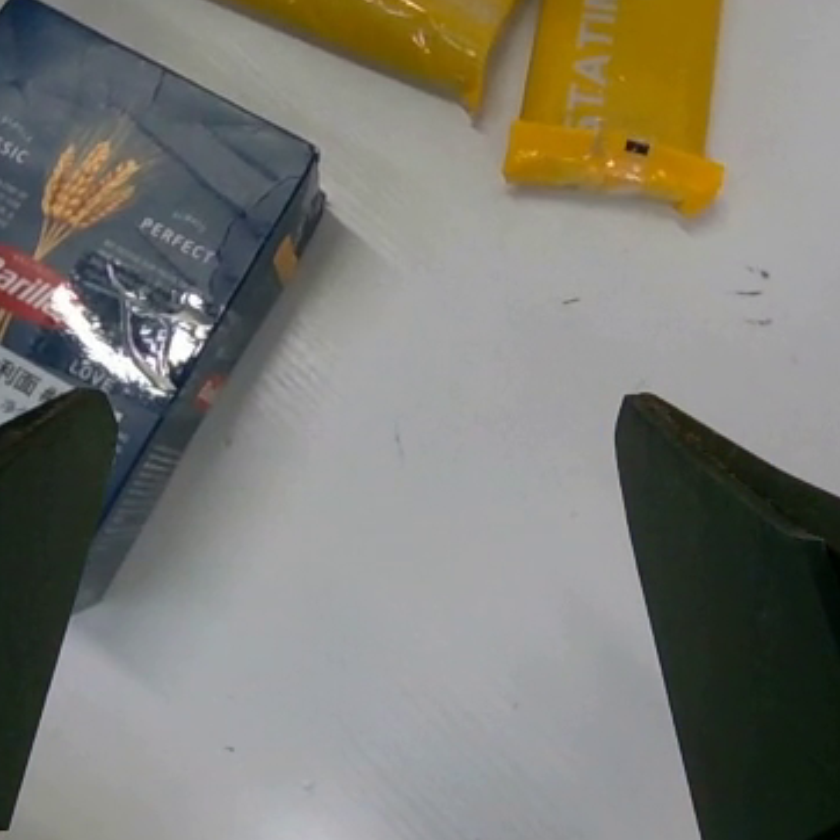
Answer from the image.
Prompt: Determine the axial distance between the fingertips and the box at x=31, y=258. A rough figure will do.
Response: 139 millimeters

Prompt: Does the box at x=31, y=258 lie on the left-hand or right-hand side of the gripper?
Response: Left

